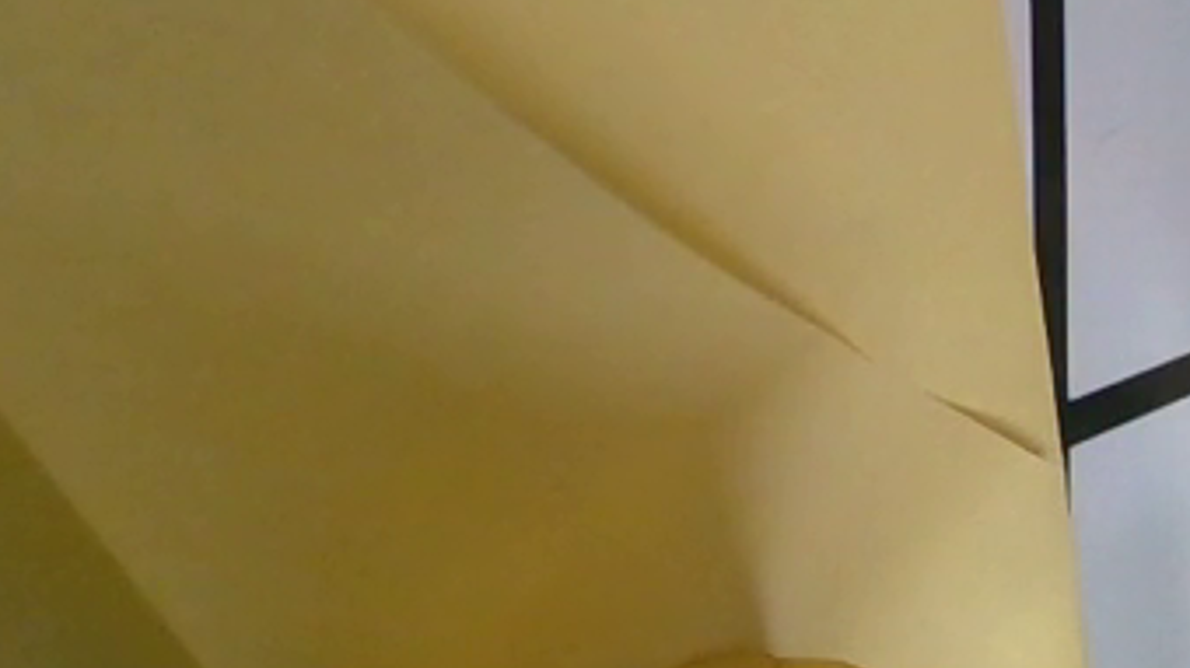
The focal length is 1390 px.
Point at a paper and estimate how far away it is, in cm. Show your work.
Location: (446, 452)
Edge pixels: (175, 632), (544, 144)
Apparent size = sqrt((544 - 175)^2 + (632 - 144)^2) = 612 px
True size ≈ 3.2 cm
Depth = focal length * true size / apparent size = 1390 * 3.2 / 612 = 7.3 cm
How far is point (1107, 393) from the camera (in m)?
0.115
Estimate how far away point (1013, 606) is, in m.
0.110
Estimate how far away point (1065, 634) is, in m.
0.115
